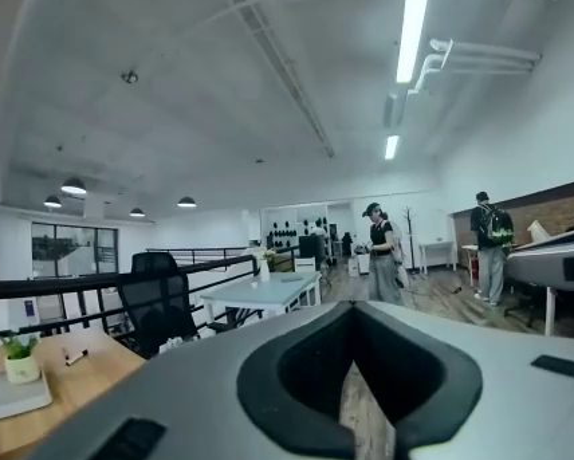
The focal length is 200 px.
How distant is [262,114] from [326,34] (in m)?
2.120

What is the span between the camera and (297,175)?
572.1 centimetres

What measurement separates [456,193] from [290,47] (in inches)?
171.58

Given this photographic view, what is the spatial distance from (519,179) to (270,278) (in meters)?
3.521

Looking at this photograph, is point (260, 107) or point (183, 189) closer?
point (260, 107)

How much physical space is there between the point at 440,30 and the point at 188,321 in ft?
12.166

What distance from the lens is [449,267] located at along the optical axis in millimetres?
4000

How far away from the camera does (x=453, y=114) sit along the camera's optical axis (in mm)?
2463

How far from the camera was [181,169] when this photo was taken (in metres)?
6.498

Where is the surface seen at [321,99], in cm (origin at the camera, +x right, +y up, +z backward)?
(48.2, 221.8, -302.5)

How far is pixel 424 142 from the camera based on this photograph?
3.724 meters

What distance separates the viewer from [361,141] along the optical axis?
4.479 metres

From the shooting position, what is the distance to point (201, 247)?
21.989 ft

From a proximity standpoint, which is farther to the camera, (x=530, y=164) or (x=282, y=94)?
(x=282, y=94)

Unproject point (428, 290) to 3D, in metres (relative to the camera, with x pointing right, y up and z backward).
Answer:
(2.475, -1.190, -3.048)

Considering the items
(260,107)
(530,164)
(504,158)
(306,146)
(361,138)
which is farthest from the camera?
(306,146)

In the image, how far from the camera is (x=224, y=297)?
5.946 ft

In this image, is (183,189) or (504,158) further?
(183,189)

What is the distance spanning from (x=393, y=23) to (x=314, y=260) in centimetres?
355.5

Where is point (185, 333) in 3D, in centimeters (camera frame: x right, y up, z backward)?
(-76.5, -75.0, -144.5)

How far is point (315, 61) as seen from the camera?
2.165m

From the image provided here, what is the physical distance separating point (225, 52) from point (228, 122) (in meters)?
1.828

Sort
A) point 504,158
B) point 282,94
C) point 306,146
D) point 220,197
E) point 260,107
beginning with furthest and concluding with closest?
point 220,197 → point 306,146 → point 260,107 → point 282,94 → point 504,158
